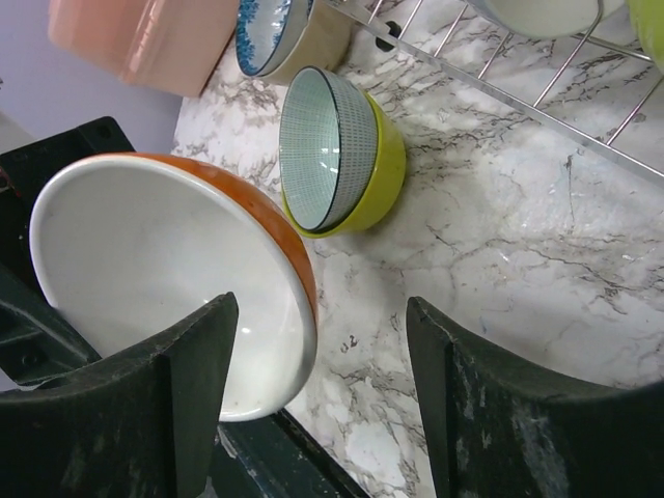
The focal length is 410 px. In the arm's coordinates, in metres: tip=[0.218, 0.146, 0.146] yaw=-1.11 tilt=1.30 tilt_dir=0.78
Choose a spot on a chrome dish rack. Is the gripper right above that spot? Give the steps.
Chrome dish rack: at (388, 31)
Where the gripper would land: (319, 305)
Offset right in the picture ≈ -0.061 m (measured parallel to the ground, though from here the point appears right of the landing spot)
Offset up in the picture ≈ 0.253 m
Picture right, in the arm's axes = (cos(yaw), sin(yaw)) = (cos(-1.11), sin(-1.11)) = (0.445, -0.896)
Picture up, in the arm's axes = (-sin(yaw), cos(yaw)) = (0.896, 0.445)
Move = offset right × picture right + offset up × picture up = -0.061 × (0.445, -0.896) + 0.253 × (0.896, 0.445) = (0.200, 0.167) m
Target = tip + move = (0.218, 0.146) + (0.200, 0.167) = (0.418, 0.313) m
Length of the move = √(0.200² + 0.167²) = 0.261 m
Lined up (within 0.02 m)? 0.261 ≥ 0.02, so no
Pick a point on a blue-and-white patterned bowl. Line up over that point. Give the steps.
Blue-and-white patterned bowl: at (271, 25)
Where the gripper would land: (319, 305)
Offset right in the picture ≈ -0.169 m
Offset up in the picture ≈ 0.309 m
Picture right, in the arm's axes = (cos(yaw), sin(yaw)) = (cos(-1.11), sin(-1.11)) = (0.445, -0.896)
Picture up, in the arm's axes = (-sin(yaw), cos(yaw)) = (0.896, 0.445)
Move = offset right × picture right + offset up × picture up = -0.169 × (0.445, -0.896) + 0.309 × (0.896, 0.445) = (0.202, 0.289) m
Target = tip + move = (0.218, 0.146) + (0.202, 0.289) = (0.420, 0.435) m
Length of the move = √(0.202² + 0.289²) = 0.353 m
Lined up already (within 0.02 m)? 0.353 ≥ 0.02, so no
